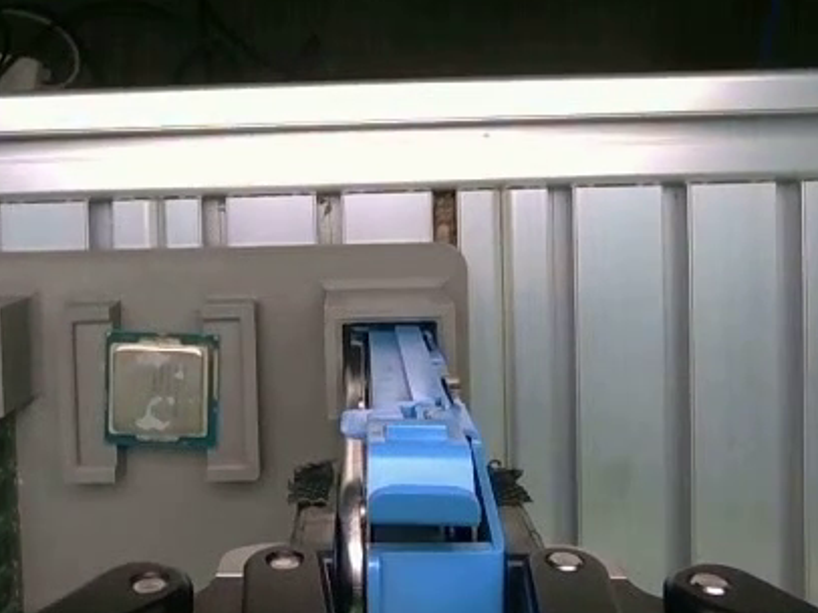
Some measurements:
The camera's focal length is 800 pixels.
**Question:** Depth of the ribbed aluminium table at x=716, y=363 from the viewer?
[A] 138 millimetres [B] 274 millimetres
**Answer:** B

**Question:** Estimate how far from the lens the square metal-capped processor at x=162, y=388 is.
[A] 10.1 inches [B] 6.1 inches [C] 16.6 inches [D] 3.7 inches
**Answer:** A

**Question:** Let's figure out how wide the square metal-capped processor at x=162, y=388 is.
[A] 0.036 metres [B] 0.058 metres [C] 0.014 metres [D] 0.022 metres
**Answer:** A

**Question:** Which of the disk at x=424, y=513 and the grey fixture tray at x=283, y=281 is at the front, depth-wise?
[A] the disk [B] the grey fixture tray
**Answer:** A

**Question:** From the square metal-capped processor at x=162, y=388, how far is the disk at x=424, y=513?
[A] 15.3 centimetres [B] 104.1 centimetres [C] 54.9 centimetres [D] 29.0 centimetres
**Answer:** A

